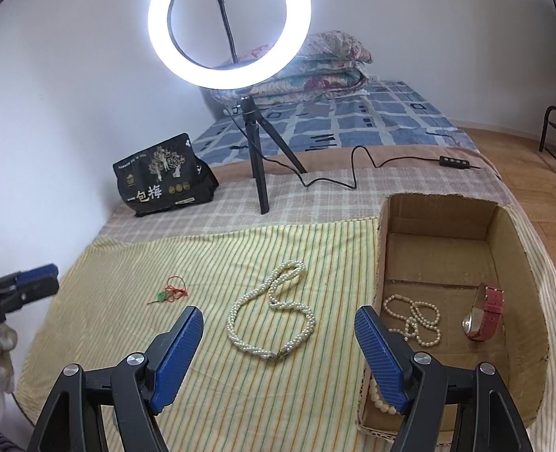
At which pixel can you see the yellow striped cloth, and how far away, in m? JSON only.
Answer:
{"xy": [211, 249], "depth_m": 0.383}

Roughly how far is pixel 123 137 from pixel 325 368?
0.808 m

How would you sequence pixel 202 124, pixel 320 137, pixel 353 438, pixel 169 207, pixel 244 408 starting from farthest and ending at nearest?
pixel 202 124, pixel 320 137, pixel 169 207, pixel 244 408, pixel 353 438

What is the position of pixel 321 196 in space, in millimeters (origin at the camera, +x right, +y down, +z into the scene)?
(74, -51, 416)

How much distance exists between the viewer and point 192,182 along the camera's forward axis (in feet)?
1.565

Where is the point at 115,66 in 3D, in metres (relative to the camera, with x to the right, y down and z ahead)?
(-0.526, -0.535, 0.547)

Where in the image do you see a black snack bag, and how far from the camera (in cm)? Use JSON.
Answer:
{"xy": [163, 177], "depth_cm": 48.2}

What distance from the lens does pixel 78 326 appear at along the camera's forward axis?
1.029ft

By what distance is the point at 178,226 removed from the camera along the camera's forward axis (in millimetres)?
457

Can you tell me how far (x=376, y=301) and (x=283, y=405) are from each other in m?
0.131

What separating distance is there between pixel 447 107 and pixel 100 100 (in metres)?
1.829

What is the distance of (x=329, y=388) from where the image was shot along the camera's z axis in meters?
0.190

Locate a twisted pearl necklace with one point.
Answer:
(269,316)

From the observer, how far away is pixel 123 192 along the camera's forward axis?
50.5cm

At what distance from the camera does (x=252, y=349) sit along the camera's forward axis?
23.5 centimetres

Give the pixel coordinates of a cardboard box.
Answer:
(520, 258)

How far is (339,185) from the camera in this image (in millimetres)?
428

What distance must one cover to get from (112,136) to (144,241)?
1.358 feet

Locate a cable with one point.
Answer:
(353, 170)

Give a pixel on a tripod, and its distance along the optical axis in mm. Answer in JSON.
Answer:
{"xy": [260, 170], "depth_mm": 418}

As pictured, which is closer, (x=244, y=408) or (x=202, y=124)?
(x=244, y=408)

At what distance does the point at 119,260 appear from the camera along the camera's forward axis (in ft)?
1.387

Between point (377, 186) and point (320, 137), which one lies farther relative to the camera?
point (320, 137)
